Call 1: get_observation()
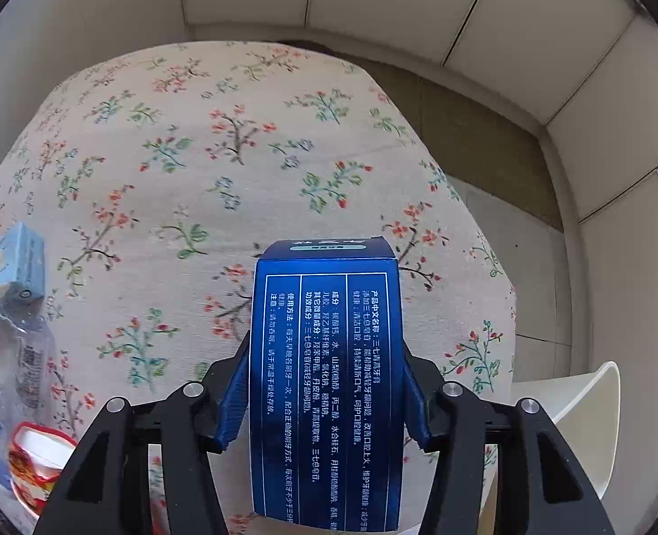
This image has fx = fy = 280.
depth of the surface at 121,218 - 139 mm
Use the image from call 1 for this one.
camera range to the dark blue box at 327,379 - 91 mm
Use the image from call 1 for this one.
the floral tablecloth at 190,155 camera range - 155 mm
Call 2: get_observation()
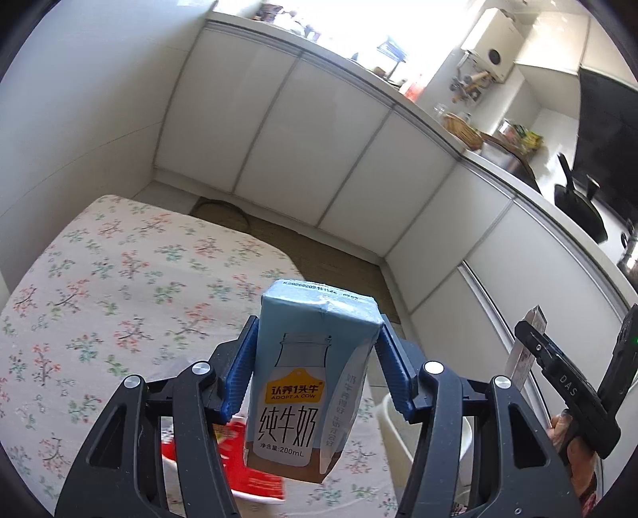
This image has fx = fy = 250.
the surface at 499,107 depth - 978 mm
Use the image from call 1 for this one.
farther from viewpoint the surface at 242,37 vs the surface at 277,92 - The surface at 242,37
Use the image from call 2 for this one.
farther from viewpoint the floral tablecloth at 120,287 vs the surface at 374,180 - The surface at 374,180
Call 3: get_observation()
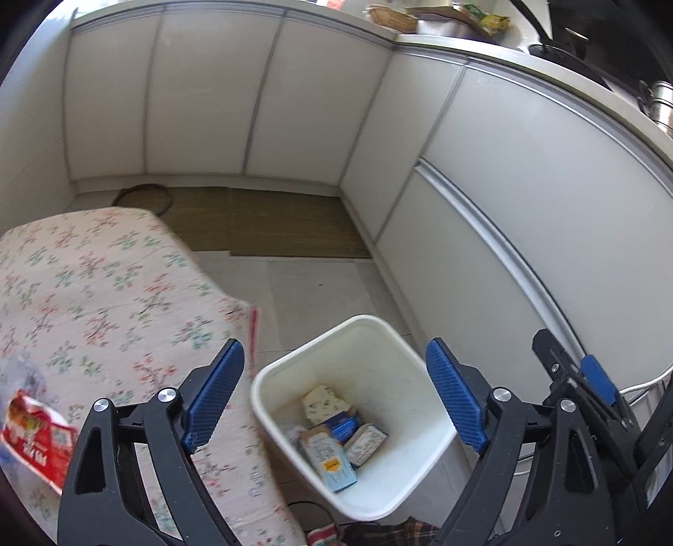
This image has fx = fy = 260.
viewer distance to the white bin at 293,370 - 304 mm
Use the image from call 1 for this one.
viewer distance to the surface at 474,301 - 158 mm
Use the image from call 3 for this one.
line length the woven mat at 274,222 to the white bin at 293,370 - 671 mm
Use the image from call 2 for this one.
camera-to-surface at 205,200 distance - 968 mm
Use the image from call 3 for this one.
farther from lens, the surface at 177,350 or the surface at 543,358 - The surface at 177,350
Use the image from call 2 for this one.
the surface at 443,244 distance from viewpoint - 897 mm
